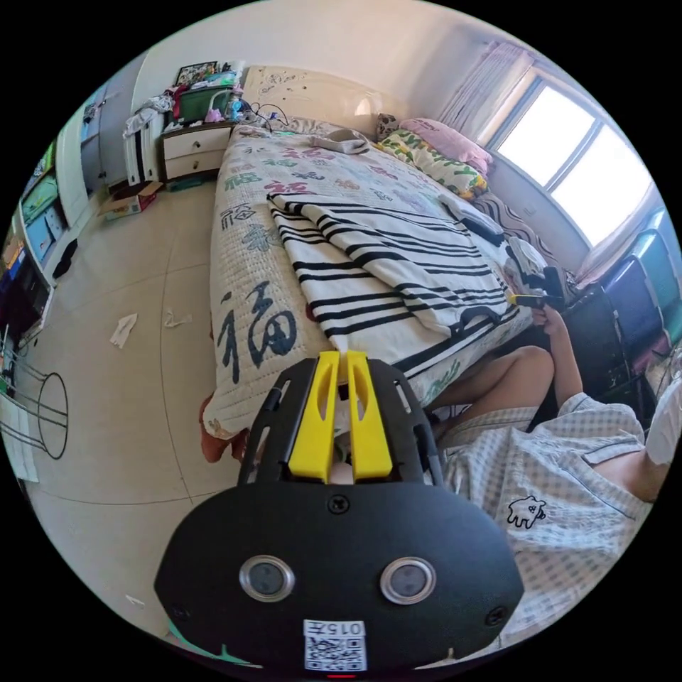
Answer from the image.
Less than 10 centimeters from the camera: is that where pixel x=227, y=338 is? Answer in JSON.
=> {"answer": false}
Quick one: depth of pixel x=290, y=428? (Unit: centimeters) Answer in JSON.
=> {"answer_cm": 7.3}
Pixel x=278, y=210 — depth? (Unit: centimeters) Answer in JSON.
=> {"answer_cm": 27.1}
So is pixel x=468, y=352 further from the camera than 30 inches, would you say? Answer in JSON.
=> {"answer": false}
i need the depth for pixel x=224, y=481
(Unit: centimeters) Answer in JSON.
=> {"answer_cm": 46.0}
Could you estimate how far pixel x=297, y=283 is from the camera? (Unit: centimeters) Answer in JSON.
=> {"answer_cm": 21.5}
